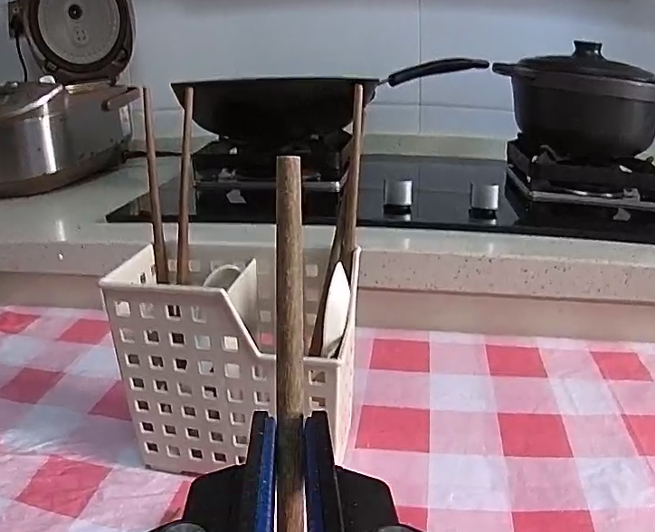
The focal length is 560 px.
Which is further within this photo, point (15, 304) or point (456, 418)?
point (15, 304)

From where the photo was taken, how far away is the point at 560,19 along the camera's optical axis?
3.096ft

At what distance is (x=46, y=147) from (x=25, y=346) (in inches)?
16.02

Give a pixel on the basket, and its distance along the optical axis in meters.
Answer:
[195,385], 0.331 meters

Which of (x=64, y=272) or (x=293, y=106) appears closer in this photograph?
(x=64, y=272)

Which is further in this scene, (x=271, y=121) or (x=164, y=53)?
(x=164, y=53)

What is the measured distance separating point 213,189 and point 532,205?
426mm

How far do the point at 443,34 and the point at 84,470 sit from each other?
0.955 meters

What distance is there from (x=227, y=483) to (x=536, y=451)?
1.159 feet

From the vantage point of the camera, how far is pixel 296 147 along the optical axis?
0.761 meters

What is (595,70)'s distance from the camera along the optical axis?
0.634 meters

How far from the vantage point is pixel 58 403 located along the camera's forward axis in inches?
17.30

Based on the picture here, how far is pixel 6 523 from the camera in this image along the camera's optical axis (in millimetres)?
302

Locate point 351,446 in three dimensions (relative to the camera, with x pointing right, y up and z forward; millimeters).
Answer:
(19, -133, 398)

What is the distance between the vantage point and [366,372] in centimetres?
49.8

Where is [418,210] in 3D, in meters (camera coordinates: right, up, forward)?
(0.106, 0.065, 0.642)

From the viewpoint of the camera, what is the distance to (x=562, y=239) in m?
0.563

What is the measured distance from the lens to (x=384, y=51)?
1.021m
